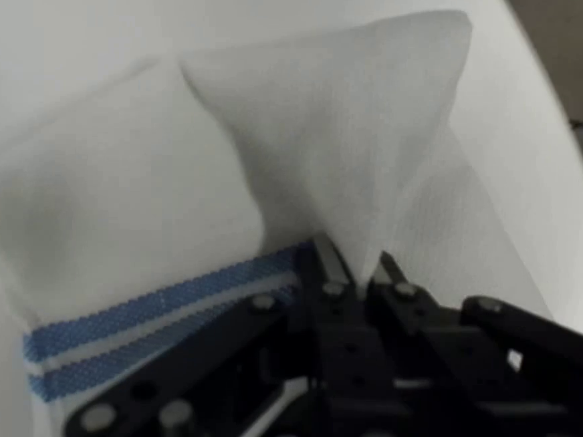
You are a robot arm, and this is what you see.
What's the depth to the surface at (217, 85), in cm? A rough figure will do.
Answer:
15 centimetres, roughly.
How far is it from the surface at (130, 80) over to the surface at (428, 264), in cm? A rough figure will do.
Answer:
Roughly 12 centimetres in a straight line.
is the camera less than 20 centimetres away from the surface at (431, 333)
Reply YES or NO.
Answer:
YES.
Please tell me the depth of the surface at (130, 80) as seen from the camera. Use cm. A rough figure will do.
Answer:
Somewhere near 15 centimetres.
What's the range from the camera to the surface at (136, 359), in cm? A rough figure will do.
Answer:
That's 15 centimetres.
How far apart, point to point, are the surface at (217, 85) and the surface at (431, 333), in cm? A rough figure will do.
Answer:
They're about 10 centimetres apart.
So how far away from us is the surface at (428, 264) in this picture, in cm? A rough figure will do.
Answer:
Estimated at 18 centimetres.
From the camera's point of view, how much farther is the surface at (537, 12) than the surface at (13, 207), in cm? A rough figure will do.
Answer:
By about 87 centimetres.
